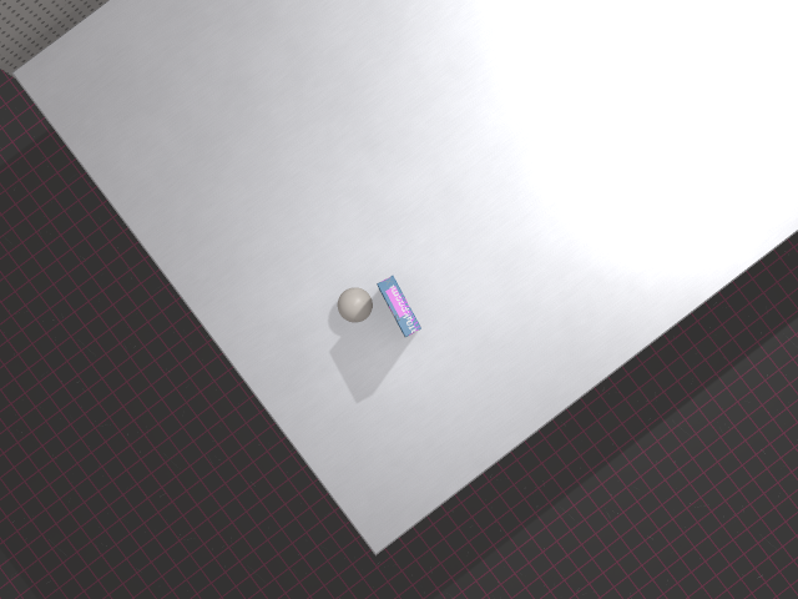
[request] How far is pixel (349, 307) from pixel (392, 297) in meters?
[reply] 0.094
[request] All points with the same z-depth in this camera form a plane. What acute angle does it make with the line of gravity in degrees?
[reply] 88
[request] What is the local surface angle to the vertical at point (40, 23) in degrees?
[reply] 0
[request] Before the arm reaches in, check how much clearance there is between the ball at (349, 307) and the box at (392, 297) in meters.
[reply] 0.012
